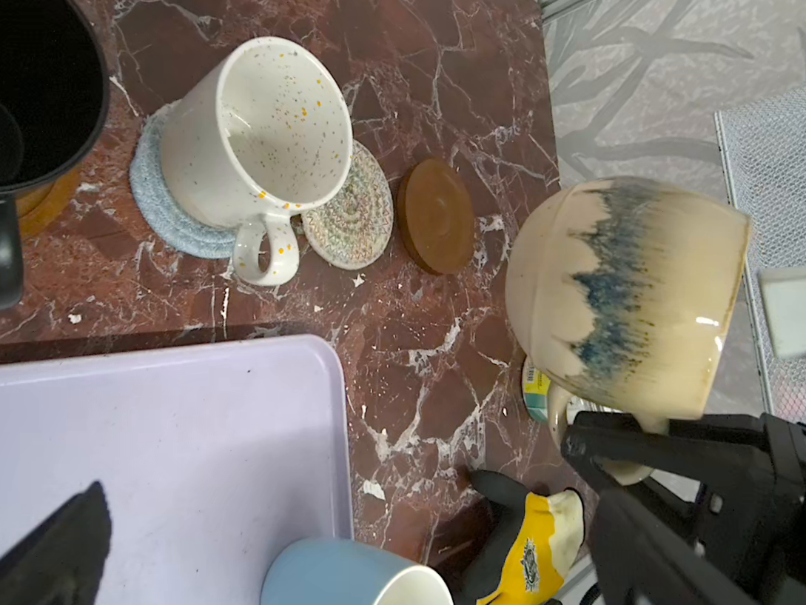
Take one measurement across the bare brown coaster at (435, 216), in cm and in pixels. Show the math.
True size ≈ 10.9 cm
Edge pixels: (429, 158), (444, 274)
Apparent size = √((444 - 429)² + (274 - 158)²) = 117 px
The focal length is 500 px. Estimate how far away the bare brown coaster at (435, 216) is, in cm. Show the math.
Distance = focal length · true size / apparent size = 500 · 10.9 / 117 = 46.6 cm
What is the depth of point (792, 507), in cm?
18.6
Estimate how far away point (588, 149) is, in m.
0.768
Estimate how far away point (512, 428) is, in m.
0.545
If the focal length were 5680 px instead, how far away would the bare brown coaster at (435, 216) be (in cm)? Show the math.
Distance = focal length · true size / apparent size = 5680 · 10.9 / 117 = 529.2 cm
